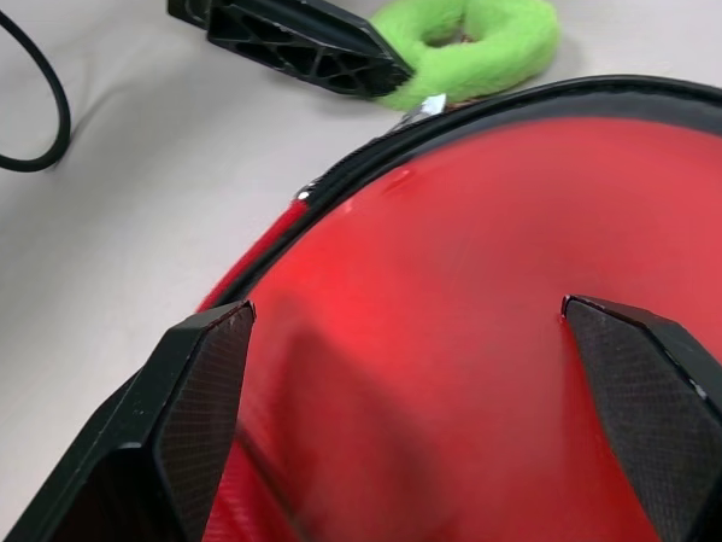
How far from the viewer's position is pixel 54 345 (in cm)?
16.2

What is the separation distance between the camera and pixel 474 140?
14.0 cm

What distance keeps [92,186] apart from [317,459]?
0.567ft

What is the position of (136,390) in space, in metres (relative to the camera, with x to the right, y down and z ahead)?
(-0.031, 0.017, 0.065)

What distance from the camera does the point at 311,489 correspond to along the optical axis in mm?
96

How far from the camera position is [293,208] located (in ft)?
0.45

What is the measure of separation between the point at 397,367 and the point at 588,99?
100 millimetres

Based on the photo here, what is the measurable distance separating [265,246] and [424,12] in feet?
0.41

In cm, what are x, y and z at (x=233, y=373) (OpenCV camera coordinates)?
(-2.4, 1.9, 8.7)

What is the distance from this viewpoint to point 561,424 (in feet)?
0.31

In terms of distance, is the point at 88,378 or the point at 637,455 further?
the point at 88,378

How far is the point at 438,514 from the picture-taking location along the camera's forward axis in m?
0.09

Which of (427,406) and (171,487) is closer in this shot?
(171,487)

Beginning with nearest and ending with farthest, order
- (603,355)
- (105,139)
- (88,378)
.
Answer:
(603,355) < (88,378) < (105,139)

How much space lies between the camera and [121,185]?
205 millimetres

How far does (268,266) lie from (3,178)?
0.571 ft

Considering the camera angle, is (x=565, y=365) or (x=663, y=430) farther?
(x=565, y=365)

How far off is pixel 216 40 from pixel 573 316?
16.8cm

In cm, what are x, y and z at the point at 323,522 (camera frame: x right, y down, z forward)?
(-0.7, 4.9, 9.2)

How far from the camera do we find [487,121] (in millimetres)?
144

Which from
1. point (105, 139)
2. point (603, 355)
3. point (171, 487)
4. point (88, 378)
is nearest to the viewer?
point (171, 487)

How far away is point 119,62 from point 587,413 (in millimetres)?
282

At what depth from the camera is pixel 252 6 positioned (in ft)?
0.56
